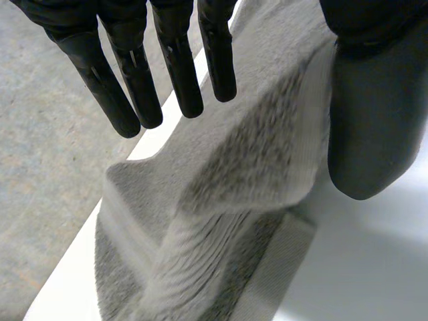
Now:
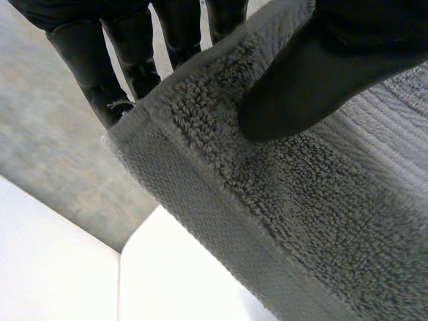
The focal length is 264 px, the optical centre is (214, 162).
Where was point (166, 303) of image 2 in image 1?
out of view
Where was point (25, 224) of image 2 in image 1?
out of view
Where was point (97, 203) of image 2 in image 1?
out of view
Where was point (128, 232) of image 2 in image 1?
[27, 299]
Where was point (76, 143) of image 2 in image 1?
out of view
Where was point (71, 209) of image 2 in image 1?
out of view
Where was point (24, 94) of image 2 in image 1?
out of view
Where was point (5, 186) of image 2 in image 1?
out of view
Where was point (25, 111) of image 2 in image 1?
out of view
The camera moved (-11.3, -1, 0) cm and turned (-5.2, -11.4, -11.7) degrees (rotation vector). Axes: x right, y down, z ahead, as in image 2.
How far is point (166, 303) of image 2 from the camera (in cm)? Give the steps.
Match in image 1: out of view, so can't triangulate
Estimated depth ≈ 37.7 cm
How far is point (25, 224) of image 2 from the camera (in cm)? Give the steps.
Match in image 1: out of view, so can't triangulate
Estimated depth ≈ 48.2 cm
